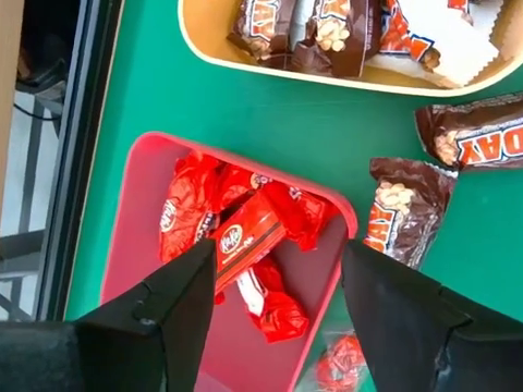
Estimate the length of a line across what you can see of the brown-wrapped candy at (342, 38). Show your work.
Real span ≈ 3.4 cm
Edge pixels: (306, 38), (379, 38)
Apparent span = 379 - 306 = 73 px
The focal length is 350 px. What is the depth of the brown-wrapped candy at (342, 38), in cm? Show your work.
Depth = focal length · real span / apparent span = 350 · 3.4 / 73 = 16.3 cm
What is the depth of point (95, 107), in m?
0.286
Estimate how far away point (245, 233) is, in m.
0.209
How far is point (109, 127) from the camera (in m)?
0.288
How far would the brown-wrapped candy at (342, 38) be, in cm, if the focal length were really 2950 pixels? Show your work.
Depth = focal length · real span / apparent span = 2950 · 3.4 / 73 = 137.4 cm
